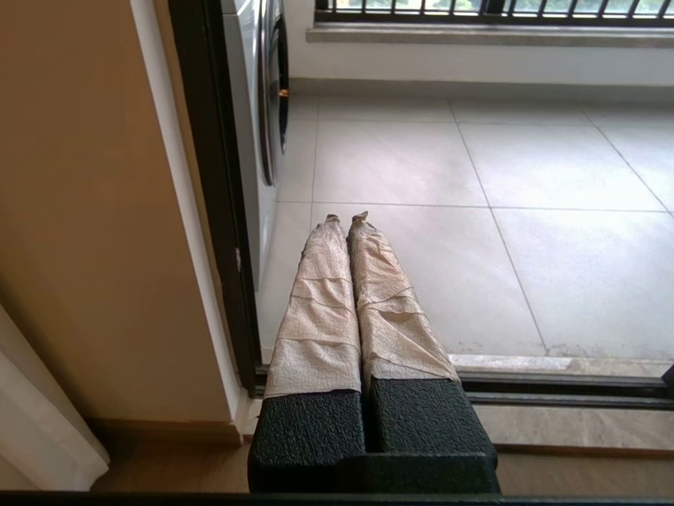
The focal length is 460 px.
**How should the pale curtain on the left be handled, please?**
Grip the fabric gently and draw it aside slowly so that it doesn't snag or tear.

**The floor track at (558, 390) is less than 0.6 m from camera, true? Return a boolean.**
False

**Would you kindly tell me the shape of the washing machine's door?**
The door is round, though it looks like a narrow oval from this angle.

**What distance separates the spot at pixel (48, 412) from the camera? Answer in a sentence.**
It's roughly 0.679 m from the lens.

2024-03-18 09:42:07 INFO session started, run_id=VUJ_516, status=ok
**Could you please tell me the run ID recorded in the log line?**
VUJ_516

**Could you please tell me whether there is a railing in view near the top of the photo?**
Yes, a dark railing with vertical bars is visible near the top.

